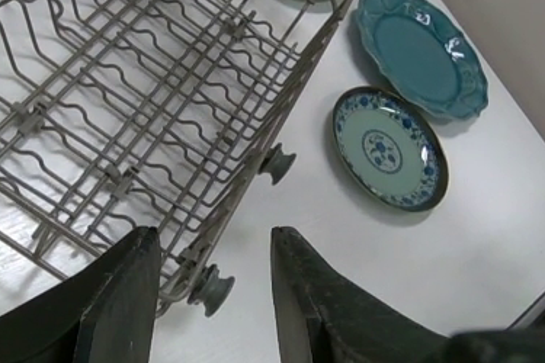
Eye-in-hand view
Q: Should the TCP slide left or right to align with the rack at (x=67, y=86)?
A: Left, as far as I can tell.
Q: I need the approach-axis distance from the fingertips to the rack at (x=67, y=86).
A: 0.262 meters ahead.
